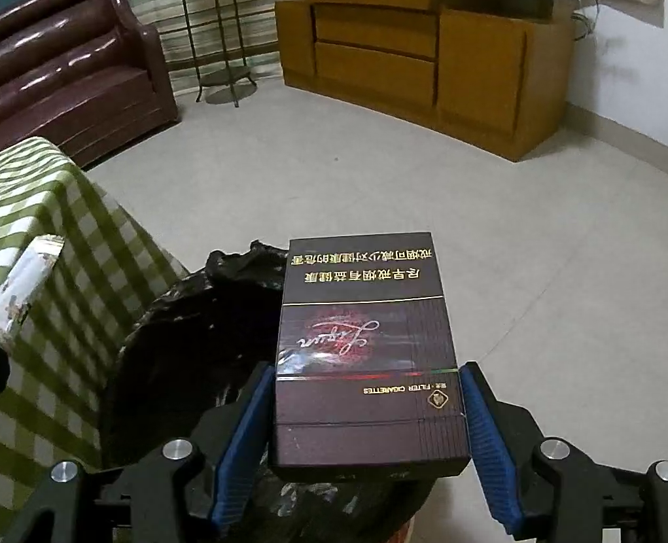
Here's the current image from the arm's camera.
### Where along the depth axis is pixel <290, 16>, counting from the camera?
160.9 cm

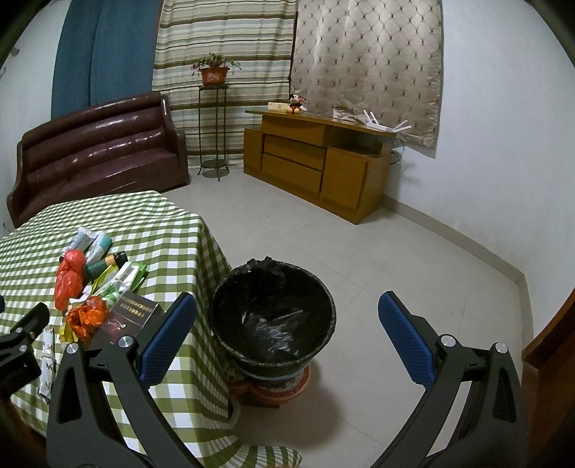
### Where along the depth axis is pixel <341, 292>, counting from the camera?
99.9 cm

